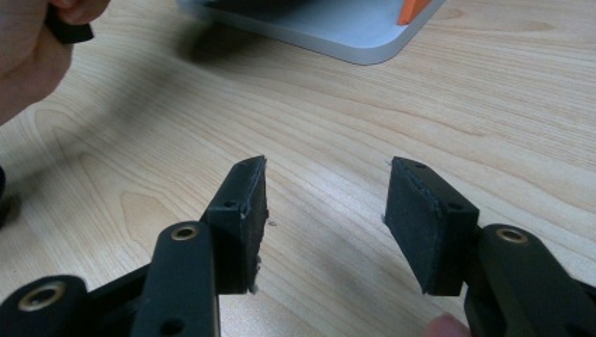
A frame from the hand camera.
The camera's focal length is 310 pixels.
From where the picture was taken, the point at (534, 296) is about 50 millimetres away.
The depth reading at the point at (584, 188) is 123 millimetres.
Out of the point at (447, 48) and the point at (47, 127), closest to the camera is the point at (447, 48).
